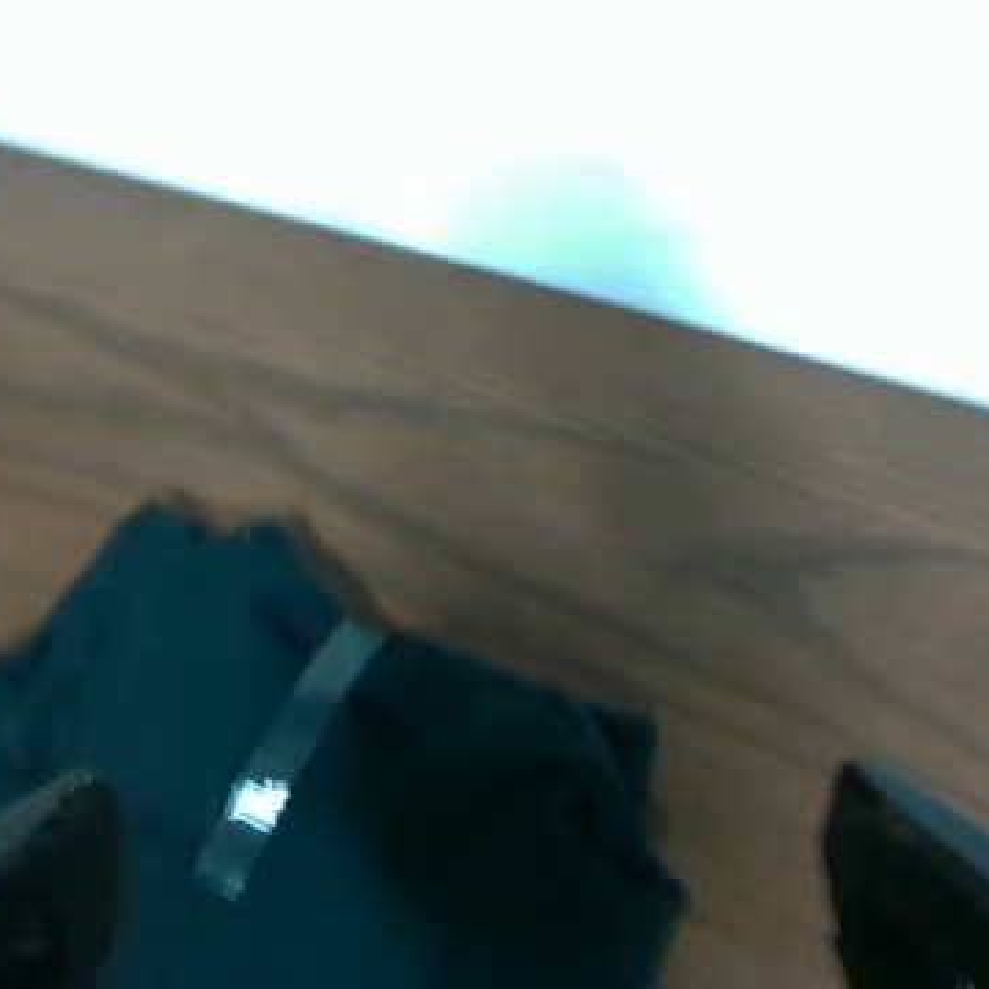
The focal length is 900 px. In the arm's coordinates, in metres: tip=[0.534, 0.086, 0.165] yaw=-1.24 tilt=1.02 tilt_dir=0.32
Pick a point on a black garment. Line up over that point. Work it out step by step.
Black garment: pixel (462, 869)
Where the gripper would land: (435, 950)
Gap right in the image ≈ 0.006 m
Gap up in the image ≈ 0.018 m
Image right, in the arm's axes = (cos(yaw), sin(yaw)) = (cos(-1.24), sin(-1.24)) = (0.325, -0.946)
Image up, in the arm's axes = (-sin(yaw), cos(yaw)) = (0.946, 0.325)
Move = gap right × image right + gap up × image up = 0.006 × (0.325, -0.946) + 0.018 × (0.946, 0.325) = (0.019, 0.000) m
Goal = tip + move = (0.534, 0.086) + (0.019, 0.000) = (0.553, 0.086) m
Distance to move = √(0.019² + 0.000²) = 0.019 m
Lined up to begin with (within 0.02 m)? 0.019 < 0.02, so yes
